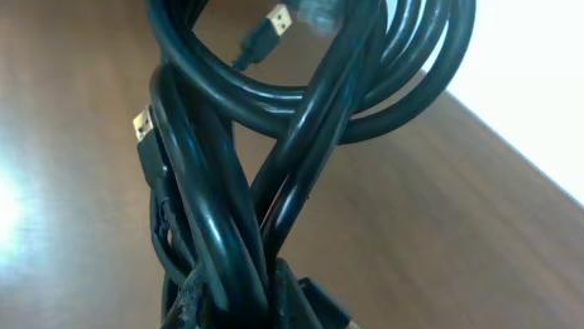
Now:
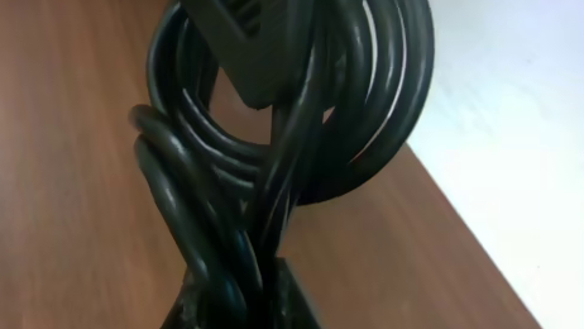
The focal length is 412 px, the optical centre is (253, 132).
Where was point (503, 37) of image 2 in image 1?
out of view
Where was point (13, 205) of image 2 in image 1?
[47, 276]
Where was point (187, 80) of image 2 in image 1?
moved
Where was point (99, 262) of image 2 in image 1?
[133, 328]
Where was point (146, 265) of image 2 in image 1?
hidden
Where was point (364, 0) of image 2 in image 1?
moved
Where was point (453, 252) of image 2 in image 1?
out of view
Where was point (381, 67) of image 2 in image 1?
moved
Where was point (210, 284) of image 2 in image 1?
on the gripper
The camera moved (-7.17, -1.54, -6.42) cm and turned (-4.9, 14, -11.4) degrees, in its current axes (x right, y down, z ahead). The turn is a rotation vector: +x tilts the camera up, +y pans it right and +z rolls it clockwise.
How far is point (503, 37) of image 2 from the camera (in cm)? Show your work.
In image 1: out of view, so can't triangulate
Depth ≈ 56.1 cm
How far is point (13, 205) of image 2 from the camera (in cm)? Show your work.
In image 1: (47, 276)
Lens distortion: small
Corrected for the turn = (47, 276) rotated by (4.9, -14, 11.4) degrees = (-119, 199)
Disparity in x = -119 - 13 = -132 px
Pixels from centre = -119 - 253 = -372 px
Depth = (focal length × move right - pixels from centre × move ahead) / disparity = (412 × (-7.17) - (-372) × (-6.42)) / (-132) = (-2954.04 - 2388.24) / (-132) = -5342.28 / (-132) = 40.5 cm
